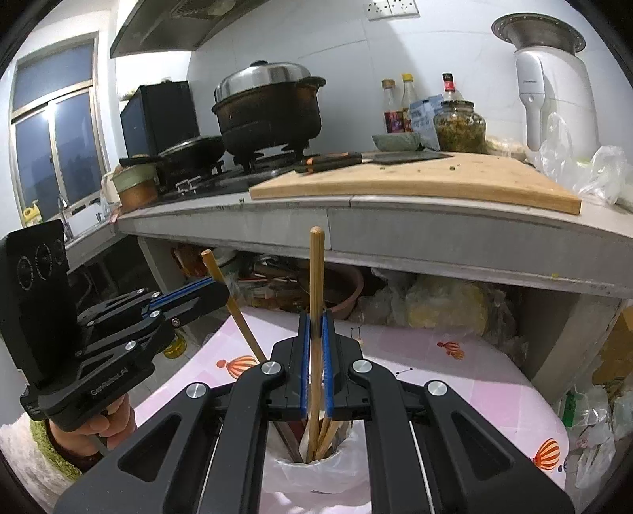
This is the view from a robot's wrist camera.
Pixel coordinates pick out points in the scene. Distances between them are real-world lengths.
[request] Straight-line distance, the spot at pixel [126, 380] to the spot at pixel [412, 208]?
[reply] 267 mm
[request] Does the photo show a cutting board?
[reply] Yes
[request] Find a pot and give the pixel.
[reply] [269, 110]
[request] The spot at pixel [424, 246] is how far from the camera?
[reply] 243 mm
